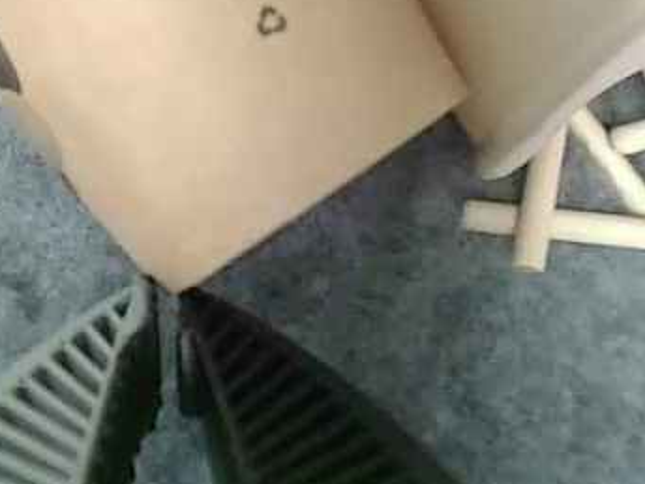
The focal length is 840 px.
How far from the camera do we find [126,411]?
0.106 metres

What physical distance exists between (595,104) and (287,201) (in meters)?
0.083

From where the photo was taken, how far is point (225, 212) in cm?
11.0

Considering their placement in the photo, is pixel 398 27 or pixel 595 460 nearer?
pixel 398 27

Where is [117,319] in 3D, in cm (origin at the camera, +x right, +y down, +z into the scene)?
(-2.8, 1.1, 11.6)

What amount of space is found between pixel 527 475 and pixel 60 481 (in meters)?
0.087

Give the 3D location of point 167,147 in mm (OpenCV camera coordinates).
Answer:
(-20, -12, 107)

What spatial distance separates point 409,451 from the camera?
9.5cm

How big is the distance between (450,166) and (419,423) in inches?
1.82

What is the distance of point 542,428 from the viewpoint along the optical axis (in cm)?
15.0

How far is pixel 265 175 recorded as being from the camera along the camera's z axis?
108mm

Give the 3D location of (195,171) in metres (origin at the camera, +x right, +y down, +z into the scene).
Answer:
(-0.016, -0.009, 0.108)

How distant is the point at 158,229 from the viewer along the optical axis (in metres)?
0.112

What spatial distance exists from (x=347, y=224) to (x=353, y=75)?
46mm

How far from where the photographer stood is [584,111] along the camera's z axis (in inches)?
6.43

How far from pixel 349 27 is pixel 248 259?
0.052 meters

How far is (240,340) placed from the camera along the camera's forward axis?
4.58 inches

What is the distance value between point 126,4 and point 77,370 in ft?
0.153

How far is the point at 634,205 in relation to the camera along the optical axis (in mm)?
161

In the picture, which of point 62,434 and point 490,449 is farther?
point 490,449
